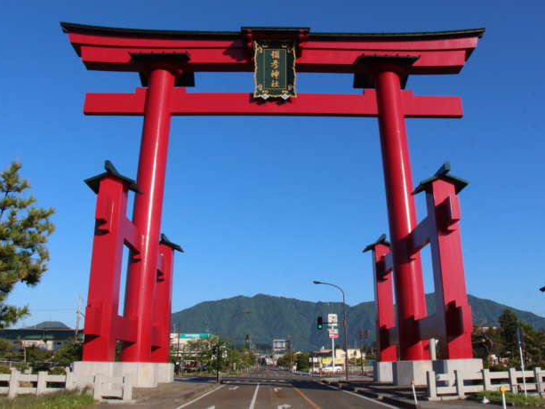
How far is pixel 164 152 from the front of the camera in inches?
985

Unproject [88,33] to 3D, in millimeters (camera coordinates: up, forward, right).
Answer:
(9301, 25541, -9998)

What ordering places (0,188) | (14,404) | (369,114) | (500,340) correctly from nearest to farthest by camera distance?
(14,404)
(0,188)
(369,114)
(500,340)

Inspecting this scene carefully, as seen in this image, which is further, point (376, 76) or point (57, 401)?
point (376, 76)

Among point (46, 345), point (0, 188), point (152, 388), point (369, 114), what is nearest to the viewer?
point (0, 188)

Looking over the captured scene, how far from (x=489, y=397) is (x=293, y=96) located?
16925mm

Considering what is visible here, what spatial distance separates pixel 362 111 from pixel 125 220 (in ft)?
44.9

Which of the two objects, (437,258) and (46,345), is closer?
(437,258)

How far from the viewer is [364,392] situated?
834 inches

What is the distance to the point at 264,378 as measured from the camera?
4769 cm

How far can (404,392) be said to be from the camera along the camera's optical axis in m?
17.9

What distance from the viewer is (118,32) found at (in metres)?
25.6

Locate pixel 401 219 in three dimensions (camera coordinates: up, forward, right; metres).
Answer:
(-0.73, 23.31, 6.40)

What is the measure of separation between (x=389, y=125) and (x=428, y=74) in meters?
4.76

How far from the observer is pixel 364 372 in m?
75.5

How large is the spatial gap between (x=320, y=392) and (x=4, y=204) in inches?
607

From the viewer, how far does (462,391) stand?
15166 millimetres

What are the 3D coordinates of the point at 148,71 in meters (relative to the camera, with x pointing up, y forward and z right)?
(7.49, 26.46, -7.01)

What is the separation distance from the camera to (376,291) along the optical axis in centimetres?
2945

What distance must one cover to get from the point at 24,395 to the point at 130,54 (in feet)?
58.1

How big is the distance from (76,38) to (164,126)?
22.3ft

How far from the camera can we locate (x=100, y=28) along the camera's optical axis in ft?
83.1

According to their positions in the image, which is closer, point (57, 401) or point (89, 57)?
point (57, 401)
